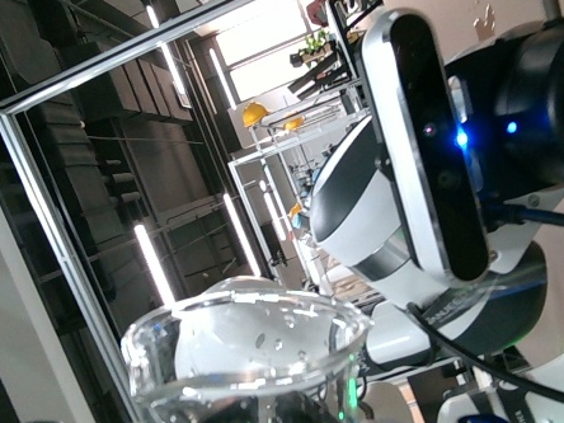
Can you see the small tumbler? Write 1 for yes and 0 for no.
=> 1
